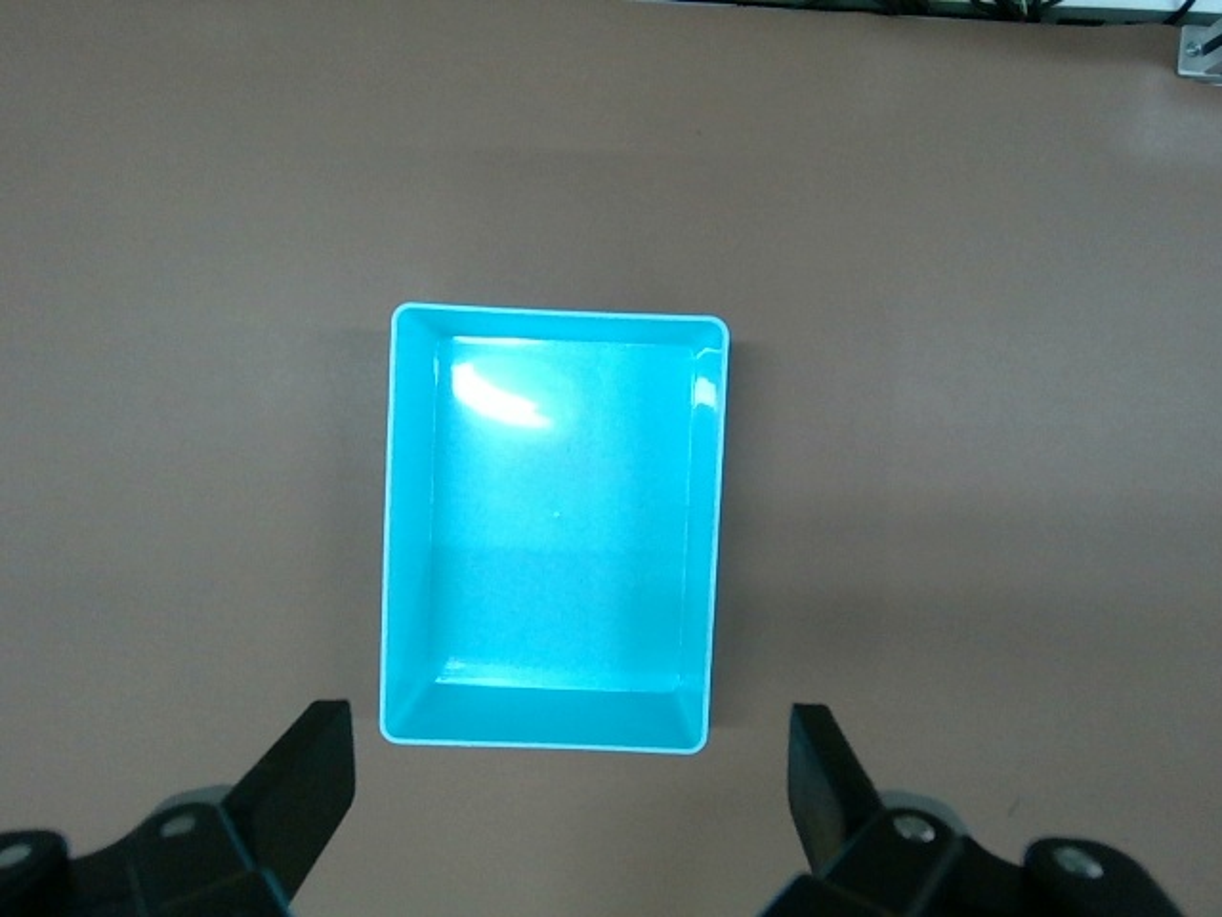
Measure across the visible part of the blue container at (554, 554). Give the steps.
True span ≈ 32.5 cm
Edges: (546, 747), (561, 312)
Span in the image = sqrt((561 - 546)^2 + (747 - 312)^2) = 435 px
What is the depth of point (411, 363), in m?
0.567
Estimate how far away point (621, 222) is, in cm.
62.7
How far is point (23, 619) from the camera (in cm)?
63.0
